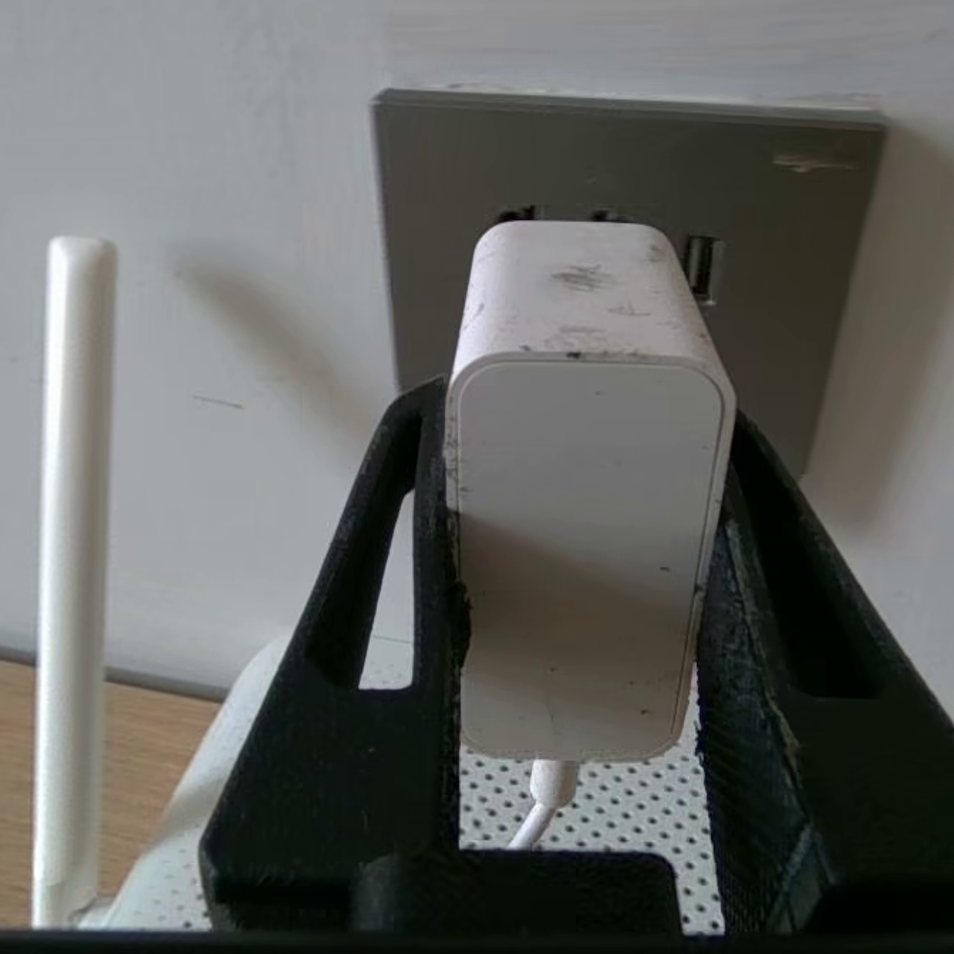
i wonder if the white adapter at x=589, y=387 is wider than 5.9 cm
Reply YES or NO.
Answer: NO
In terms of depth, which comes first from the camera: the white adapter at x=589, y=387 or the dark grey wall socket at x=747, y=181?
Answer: the white adapter
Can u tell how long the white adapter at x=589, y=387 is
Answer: 7 cm
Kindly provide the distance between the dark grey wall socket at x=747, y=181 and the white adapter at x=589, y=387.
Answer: 7 cm
